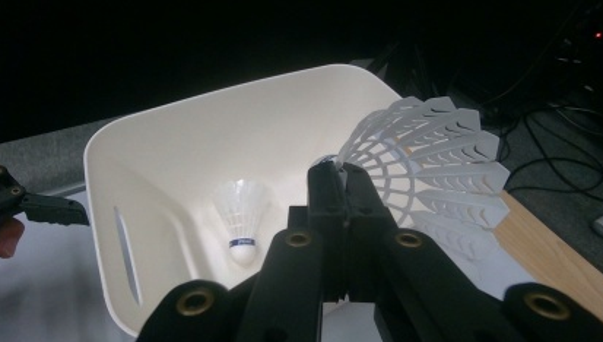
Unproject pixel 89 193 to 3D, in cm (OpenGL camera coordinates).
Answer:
(-13.6, -1.5, -20.4)

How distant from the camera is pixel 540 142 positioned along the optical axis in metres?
1.452

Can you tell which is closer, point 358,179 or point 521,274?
point 358,179

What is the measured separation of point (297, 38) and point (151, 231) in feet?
4.006

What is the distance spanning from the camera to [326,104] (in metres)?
0.352

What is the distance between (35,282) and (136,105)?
108.5 cm

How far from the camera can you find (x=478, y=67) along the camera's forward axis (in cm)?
134.1

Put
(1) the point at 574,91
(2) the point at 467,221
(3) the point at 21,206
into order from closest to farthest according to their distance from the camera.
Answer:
(2) the point at 467,221, (3) the point at 21,206, (1) the point at 574,91

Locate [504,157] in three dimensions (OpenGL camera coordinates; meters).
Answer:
(0.894, 0.061, -1.386)

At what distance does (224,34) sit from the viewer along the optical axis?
47.02 inches

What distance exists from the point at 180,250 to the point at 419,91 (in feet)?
4.627

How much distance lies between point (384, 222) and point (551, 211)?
57.96 inches

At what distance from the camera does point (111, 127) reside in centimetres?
24.7

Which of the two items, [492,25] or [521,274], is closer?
[521,274]

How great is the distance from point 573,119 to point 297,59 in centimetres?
140.7

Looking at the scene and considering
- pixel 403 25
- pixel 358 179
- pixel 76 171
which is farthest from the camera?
pixel 403 25

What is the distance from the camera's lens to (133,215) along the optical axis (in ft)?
0.889

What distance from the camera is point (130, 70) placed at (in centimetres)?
114.3

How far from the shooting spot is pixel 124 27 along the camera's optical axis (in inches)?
40.72

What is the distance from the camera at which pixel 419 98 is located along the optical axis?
4.966 ft

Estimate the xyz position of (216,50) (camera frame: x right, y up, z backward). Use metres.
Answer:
(-0.328, 0.466, -1.230)

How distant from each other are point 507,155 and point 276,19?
45.12 inches

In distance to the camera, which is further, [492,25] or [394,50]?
[394,50]
